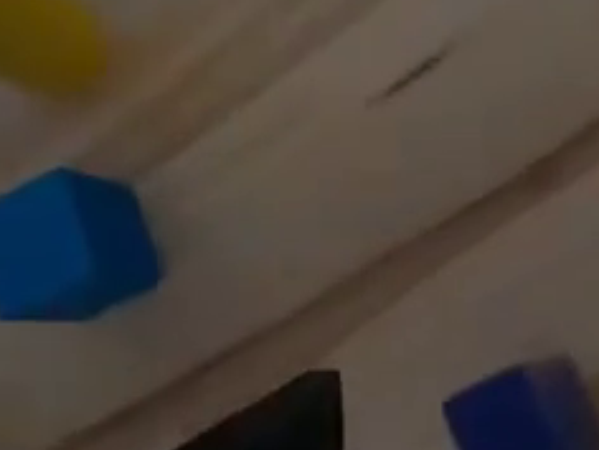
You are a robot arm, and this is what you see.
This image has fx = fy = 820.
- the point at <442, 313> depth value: 206 millimetres
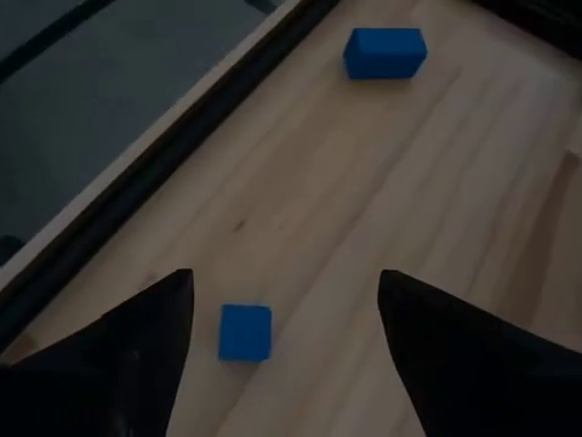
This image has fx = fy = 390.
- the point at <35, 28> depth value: 1260 millimetres
